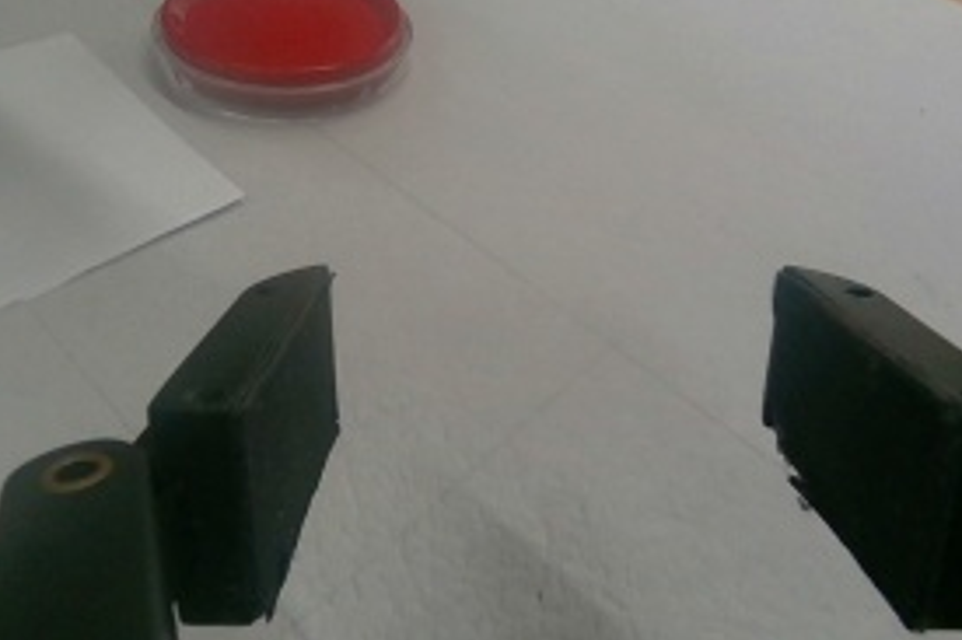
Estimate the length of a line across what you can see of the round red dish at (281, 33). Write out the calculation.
True size ≈ 7.4 cm
Opposite edges: (159, 36), (407, 36)
Size in pixels = 407 - 159 = 248 px
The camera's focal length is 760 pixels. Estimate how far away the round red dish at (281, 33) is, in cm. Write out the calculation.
Distance = focal length * true size / size in pixels = 760 * 7.4 / 248 = 22.7 cm
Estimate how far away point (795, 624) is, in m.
0.137
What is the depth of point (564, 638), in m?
0.131
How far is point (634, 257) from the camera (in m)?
0.202
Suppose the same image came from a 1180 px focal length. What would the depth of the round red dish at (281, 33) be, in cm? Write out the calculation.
Distance = focal length * true size / size in pixels = 1180 * 7.4 / 248 = 35.2 cm
